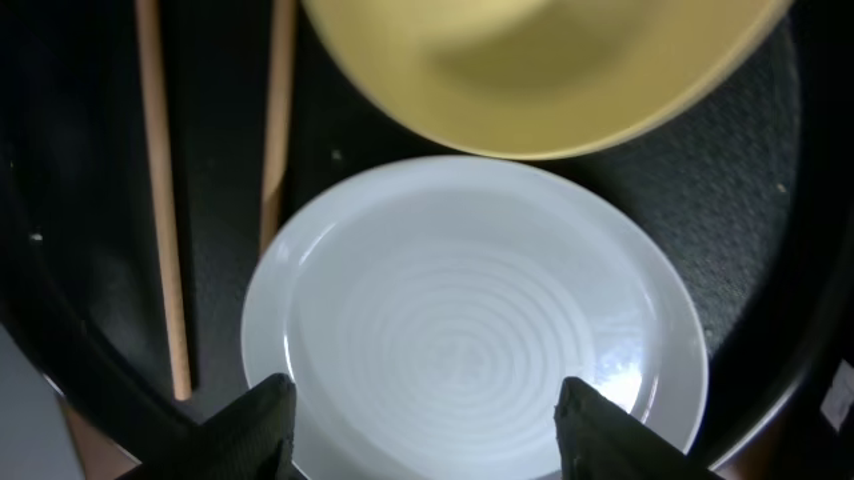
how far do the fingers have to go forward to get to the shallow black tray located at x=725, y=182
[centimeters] roughly 7.4 cm
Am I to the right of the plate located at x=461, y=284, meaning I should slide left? no
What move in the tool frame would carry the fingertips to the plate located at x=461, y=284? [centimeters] 1.5 cm right; 2.2 cm down; 8.5 cm forward
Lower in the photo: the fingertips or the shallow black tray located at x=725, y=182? the fingertips
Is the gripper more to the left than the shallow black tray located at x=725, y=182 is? yes
